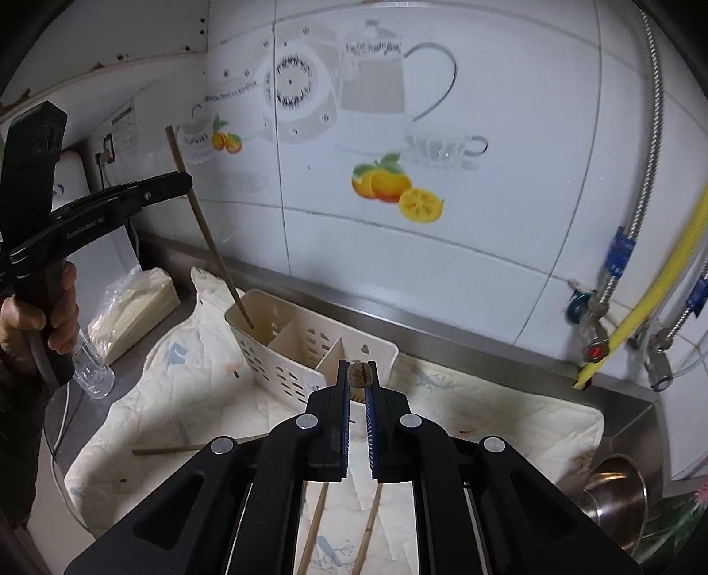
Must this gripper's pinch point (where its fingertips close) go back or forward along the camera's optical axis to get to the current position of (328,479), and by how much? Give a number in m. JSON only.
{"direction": "back", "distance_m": 0.064}

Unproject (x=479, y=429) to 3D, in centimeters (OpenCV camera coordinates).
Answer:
(17.6, 18.0, 32.0)

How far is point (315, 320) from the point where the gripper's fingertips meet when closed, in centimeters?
17.8

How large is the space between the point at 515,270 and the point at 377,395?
0.232 meters

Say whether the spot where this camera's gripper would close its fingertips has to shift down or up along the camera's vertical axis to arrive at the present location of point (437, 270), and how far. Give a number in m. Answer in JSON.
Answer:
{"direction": "up", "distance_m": 0.070}

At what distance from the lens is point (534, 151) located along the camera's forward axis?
0.172 m

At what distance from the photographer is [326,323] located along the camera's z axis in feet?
0.968

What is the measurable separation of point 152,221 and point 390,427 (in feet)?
2.293

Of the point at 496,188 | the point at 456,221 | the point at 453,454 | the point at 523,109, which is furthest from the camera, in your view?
the point at 456,221

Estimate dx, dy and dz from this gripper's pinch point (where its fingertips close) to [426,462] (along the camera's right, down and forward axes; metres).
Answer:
(0.019, 0.007, -0.067)

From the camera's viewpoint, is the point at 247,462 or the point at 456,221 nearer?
the point at 247,462

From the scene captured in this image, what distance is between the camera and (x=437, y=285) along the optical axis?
1.000ft

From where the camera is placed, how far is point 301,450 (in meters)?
0.068

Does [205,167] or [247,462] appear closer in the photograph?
[247,462]

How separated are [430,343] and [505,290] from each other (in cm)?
11.4

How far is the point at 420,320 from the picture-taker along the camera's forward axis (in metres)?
0.337

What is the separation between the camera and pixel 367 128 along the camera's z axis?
0.227 meters

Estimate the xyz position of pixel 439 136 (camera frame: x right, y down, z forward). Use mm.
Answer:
(78, -149, 205)

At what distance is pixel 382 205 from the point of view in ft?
0.903

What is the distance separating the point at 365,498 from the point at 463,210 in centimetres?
33.6

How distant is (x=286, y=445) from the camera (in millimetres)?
67

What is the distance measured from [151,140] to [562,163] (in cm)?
63.7

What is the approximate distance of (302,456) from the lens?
2.65 inches

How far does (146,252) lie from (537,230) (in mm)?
788

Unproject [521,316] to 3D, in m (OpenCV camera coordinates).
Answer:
(0.197, 0.019, 0.275)

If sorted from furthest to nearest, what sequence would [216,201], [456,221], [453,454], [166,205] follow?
[166,205], [216,201], [456,221], [453,454]

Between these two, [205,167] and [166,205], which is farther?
[166,205]
